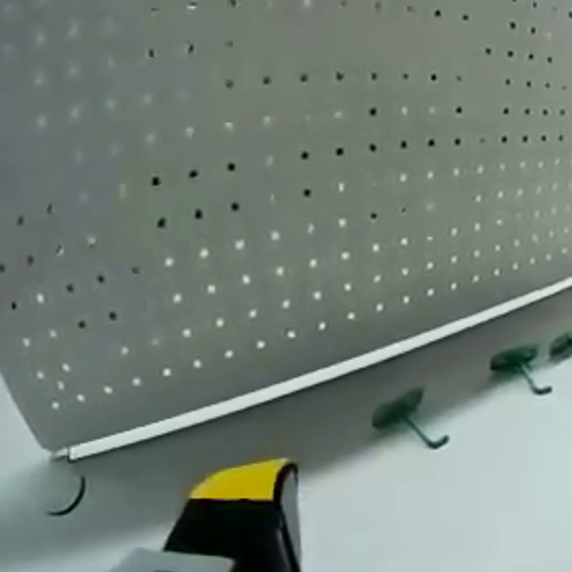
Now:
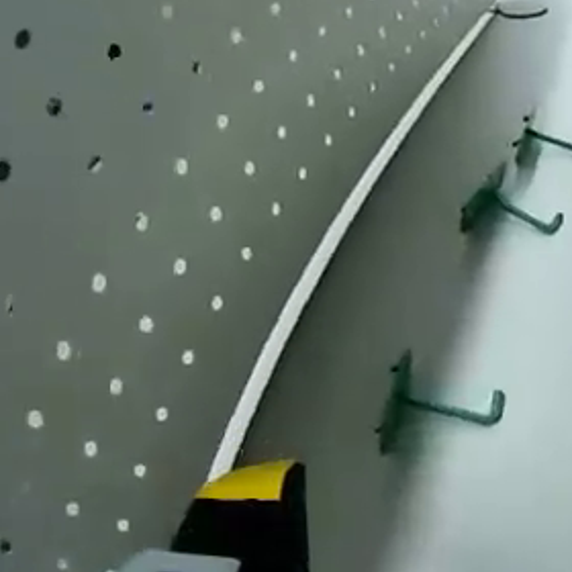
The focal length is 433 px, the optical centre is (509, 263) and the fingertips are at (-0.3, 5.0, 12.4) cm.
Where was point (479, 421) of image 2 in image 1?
[426, 443]
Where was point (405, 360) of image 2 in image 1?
[417, 394]
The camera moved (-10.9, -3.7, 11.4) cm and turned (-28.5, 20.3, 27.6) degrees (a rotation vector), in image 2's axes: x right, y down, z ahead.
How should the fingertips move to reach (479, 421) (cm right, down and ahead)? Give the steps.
Same point in image 1: (426, 443)
Lens distortion: noticeable, but triangulation still works here
Without the rotation = (426, 443) rotated by (28.5, -20.3, -27.6) degrees = (316, 286)
Disparity in x = 316 - 479 = -163 px
Pixels from centre = 316 - 509 = -193 px
Depth = (focal length × move right - pixels from centre × move ahead) / disparity = (433 × (-10.9) - (-193) × 11.4) / (-163) = (-4719.7 - (-2200.2)) / (-163) = -2519.5 / (-163) = 15.5 cm
Right of the camera ≈ -1.1 cm
Down from the camera ≈ 6.0 cm
Offset = (right, down, depth) - fingertips = (-1.1, 6.0, 15.5) - (-0.3, 5.0, 12.4) = (-0.8, 1.0, 3.1) cm
Would closing now pinch that exact spot? no
